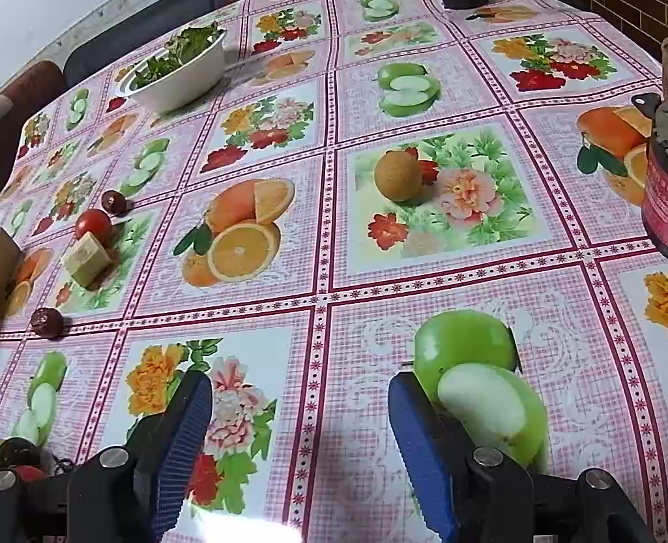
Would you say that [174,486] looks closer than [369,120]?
Yes

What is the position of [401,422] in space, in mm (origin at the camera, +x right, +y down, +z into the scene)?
(19, 42, 105)

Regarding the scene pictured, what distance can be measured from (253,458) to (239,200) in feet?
0.55

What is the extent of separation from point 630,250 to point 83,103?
28.00 inches

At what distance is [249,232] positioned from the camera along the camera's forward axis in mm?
231

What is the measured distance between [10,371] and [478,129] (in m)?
0.37

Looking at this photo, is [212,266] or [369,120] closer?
[212,266]

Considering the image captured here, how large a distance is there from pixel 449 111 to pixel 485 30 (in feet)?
0.45

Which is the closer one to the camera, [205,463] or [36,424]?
[205,463]

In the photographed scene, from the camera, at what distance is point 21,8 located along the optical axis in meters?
1.21

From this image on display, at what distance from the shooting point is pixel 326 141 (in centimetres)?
26.8

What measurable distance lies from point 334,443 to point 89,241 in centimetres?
22.0

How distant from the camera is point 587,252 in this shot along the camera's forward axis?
0.15m

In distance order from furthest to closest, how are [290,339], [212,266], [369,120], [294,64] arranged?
[294,64] > [369,120] > [212,266] > [290,339]

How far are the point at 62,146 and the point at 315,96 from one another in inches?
17.98

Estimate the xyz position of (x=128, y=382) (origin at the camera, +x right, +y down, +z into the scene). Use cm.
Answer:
(-10.6, 5.9, 18.4)

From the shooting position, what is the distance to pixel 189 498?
133 mm

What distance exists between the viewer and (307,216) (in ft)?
0.74

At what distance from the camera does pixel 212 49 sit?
370 millimetres

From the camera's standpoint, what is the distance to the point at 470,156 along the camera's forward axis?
21.1cm

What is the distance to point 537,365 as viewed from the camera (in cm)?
13.2

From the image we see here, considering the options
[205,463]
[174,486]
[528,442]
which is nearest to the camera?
[174,486]

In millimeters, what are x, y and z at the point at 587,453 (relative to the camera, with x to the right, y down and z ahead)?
(85, 58, 103)
